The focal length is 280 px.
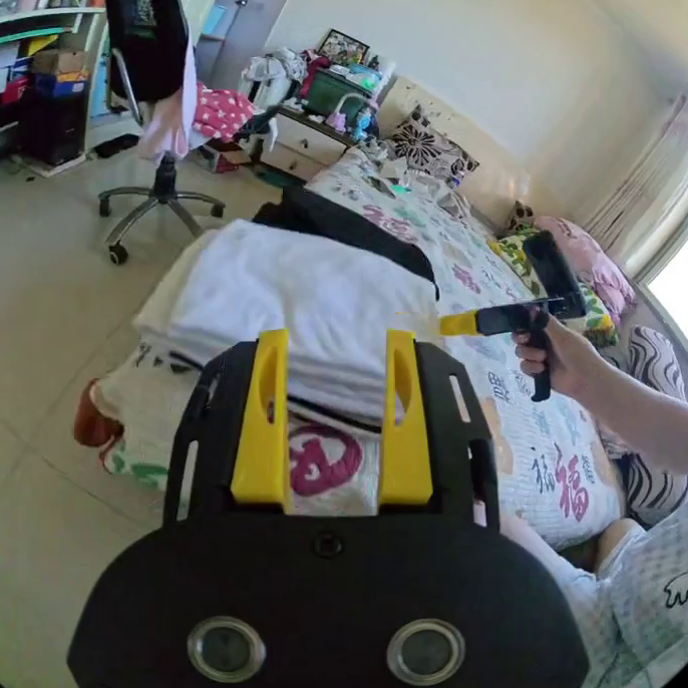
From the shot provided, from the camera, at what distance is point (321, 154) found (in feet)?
4.92

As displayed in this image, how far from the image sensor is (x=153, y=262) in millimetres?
881

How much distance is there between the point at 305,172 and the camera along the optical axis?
1579mm

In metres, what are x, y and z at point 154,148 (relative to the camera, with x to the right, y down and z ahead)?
(-0.514, -0.521, 0.539)

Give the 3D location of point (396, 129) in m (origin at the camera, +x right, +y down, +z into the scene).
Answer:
(0.373, -1.452, 1.561)

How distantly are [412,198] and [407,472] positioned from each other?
5.038 feet

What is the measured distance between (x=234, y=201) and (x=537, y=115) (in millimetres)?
2367

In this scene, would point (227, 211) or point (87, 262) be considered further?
point (227, 211)

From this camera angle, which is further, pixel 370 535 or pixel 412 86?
pixel 412 86

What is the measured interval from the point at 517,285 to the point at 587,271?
0.53 meters

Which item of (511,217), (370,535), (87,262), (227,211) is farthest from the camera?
(511,217)

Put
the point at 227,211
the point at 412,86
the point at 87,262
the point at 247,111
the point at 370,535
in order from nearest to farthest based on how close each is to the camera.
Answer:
the point at 370,535 → the point at 247,111 → the point at 87,262 → the point at 227,211 → the point at 412,86

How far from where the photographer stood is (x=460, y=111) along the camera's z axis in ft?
5.15

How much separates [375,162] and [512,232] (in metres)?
1.25

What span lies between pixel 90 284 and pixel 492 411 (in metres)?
1.22

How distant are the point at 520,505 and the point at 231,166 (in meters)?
1.99

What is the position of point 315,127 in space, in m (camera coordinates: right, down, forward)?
(-0.169, -1.313, 1.398)

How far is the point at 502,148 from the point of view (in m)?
1.67

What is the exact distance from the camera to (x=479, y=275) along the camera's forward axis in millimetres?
1007

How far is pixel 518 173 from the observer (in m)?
1.76

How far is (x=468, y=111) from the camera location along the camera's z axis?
5.109 ft

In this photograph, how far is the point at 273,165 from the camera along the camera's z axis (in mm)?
1561

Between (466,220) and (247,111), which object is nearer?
(247,111)
